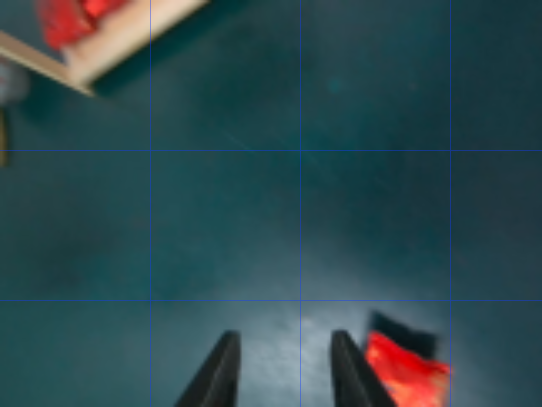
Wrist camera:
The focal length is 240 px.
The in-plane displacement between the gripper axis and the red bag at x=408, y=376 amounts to 9.2 cm to the right and 8.7 cm down.
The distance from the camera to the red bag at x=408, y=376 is 17.1 cm.
